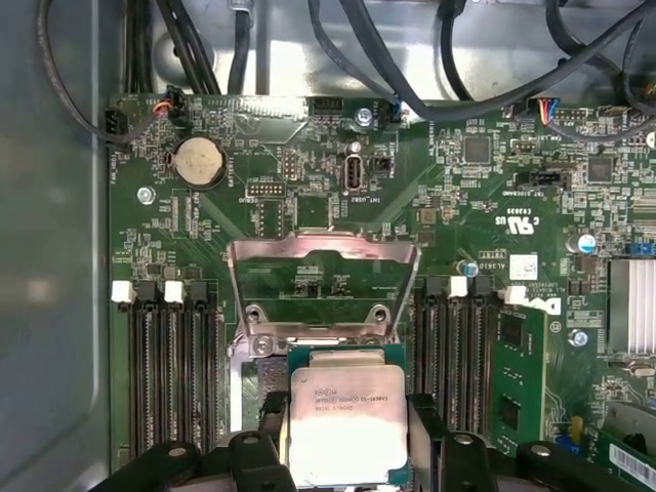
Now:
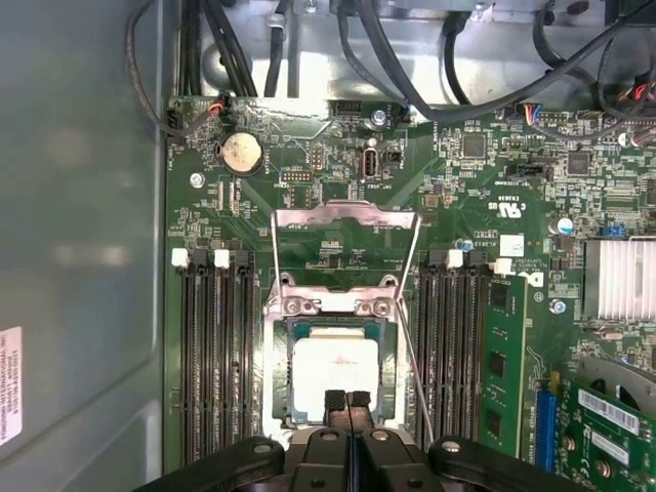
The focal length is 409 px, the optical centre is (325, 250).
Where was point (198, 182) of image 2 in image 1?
[147, 198]
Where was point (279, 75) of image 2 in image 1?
[246, 67]
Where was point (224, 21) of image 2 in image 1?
[178, 3]
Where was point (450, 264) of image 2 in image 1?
[452, 294]
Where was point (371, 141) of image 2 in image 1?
[355, 146]
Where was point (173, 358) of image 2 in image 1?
[121, 410]
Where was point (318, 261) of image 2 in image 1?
[293, 291]
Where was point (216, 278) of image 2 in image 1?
[171, 313]
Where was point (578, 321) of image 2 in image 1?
[602, 354]
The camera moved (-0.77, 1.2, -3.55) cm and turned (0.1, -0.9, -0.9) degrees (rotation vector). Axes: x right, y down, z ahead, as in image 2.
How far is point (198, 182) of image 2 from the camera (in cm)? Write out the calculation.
Same point in image 1: (147, 198)
Lens distortion: small
With the camera's turn undone = (147, 198) rotated by (-0.1, 0.9, 0.9) degrees = (155, 196)
Disparity in x = 155 − 198 = -43 px
Pixels from centre = 155 − 325 = -170 px
Depth = (focal length × move right − pixels from centre × move ahead) ÷ disparity = (409 × (-0.77) − (-170) × (-3.55)) ÷ (-43) = (-314.93 − 603.5) ÷ (-43) = -918.43 ÷ (-43) = 21.4 cm
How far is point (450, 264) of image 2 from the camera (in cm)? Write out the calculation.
Same point in image 1: (452, 294)
Lens distortion: small
With the camera's turn undone = (452, 294) rotated by (-0.1, 0.9, 0.9) degrees = (458, 297)
Disparity in y = 297 − 264 = 33 px
Pixels from centre = 297 − 250 = 47 px
Depth = (focal length × move down − pixels from centre × move ahead) ÷ disparity = (409 × 1.2 − 47 × (-3.55)) ÷ 33 = (490.8 − (-166.85)) ÷ 33 = 657.65 ÷ 33 = 19.9 cm
